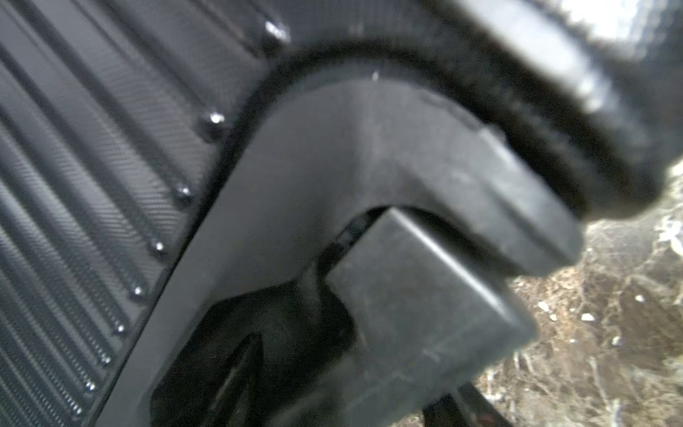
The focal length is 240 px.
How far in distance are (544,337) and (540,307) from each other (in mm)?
28

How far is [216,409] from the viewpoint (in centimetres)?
6.2

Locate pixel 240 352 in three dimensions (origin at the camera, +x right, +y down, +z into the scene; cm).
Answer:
(-3.2, 4.5, 8.0)

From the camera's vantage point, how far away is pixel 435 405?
0.232 feet

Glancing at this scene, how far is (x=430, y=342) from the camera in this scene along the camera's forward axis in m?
0.064

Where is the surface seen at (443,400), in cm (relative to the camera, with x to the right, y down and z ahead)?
(3.0, 5.1, 6.7)

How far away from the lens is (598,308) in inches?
8.03

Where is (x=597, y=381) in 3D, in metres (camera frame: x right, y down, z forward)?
(0.232, 0.145, 0.213)

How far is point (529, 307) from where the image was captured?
22.2cm

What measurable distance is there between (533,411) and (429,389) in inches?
10.90

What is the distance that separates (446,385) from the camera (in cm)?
6.4

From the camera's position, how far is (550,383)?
22.6 cm

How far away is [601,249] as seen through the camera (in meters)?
0.197

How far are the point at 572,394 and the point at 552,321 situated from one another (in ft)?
0.226

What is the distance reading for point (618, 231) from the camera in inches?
7.54
